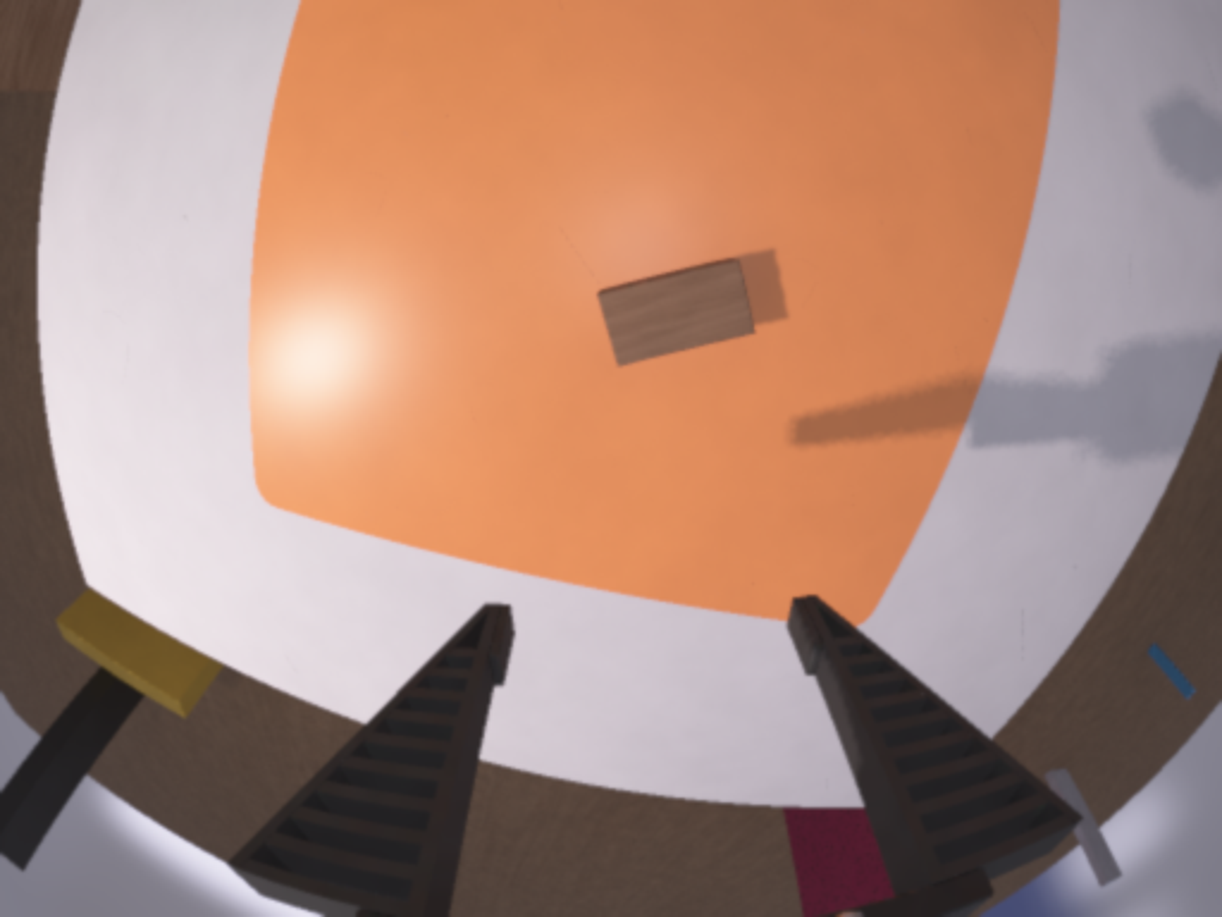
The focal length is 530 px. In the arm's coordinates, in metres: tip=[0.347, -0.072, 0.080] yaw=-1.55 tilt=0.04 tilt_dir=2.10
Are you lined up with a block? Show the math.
Block: at (676, 311)
Where the gripper would land: (645, 461)
Gap right in the picture ~ 0.009 m
Gap up in the picture ~ 0.062 m
Picture right, in the arm's axes = (cos(yaw), sin(yaw)) = (cos(-1.55), sin(-1.55)) = (0.021, -1.000)
Picture up, in the arm's axes = (-sin(yaw), cos(yaw)) = (1.000, 0.021)
Move = gap right * picture right + gap up * picture up = 0.009 * (0.021, -1.000) + 0.062 * (1.000, 0.021) = (0.062, -0.008) m
Goal = tip + move = (0.347, -0.072) + (0.062, -0.008) = (0.409, -0.080) m
Length of the move = sqrt(0.062**2 + (-0.008)**2) = 0.063 m
Lined up (within 0.02 m)? 0.063 >= 0.02, so no
